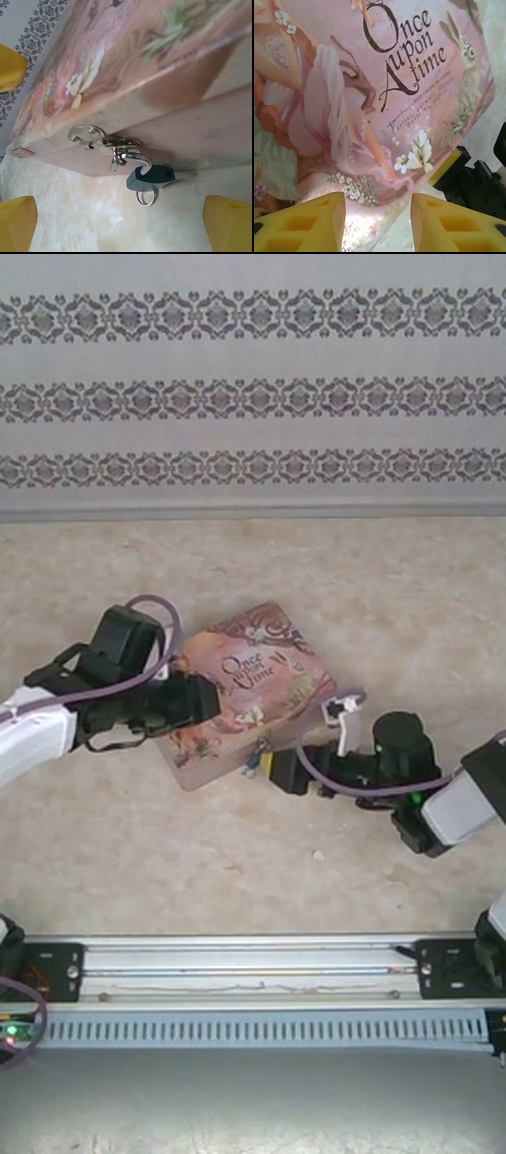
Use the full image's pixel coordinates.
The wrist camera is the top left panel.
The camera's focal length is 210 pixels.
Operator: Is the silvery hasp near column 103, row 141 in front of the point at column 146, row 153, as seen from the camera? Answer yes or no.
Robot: Yes
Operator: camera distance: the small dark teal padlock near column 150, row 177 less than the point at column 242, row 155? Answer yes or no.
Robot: No
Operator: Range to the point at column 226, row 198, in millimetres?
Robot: 86 millimetres
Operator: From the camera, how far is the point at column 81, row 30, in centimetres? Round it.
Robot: 14 centimetres
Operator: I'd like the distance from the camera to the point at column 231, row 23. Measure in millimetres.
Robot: 42 millimetres
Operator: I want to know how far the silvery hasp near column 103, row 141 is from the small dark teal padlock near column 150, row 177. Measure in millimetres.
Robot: 45 millimetres
